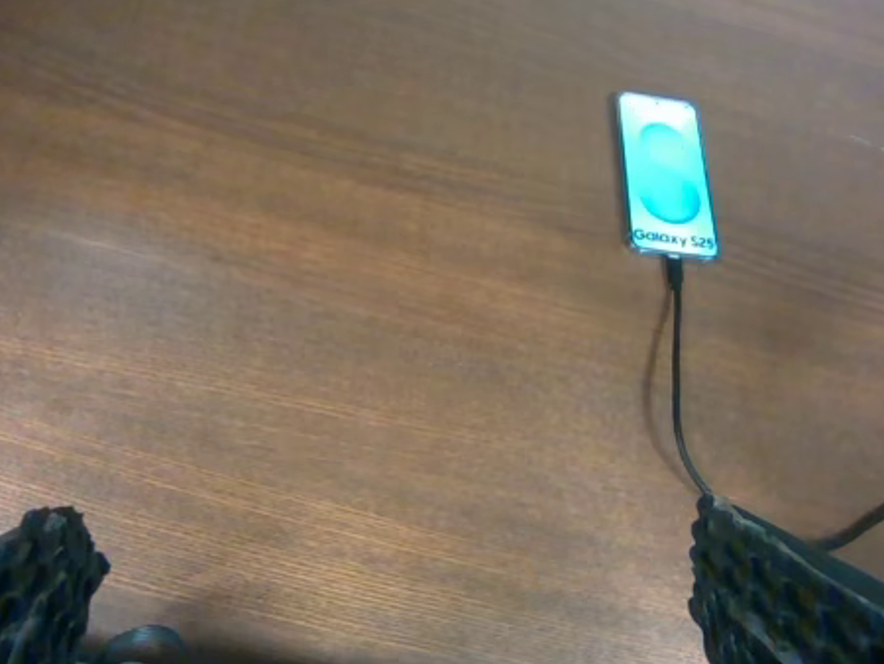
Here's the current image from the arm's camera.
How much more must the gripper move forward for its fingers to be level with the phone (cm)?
~39.0 centimetres
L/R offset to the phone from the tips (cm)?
right: 20.3 centimetres
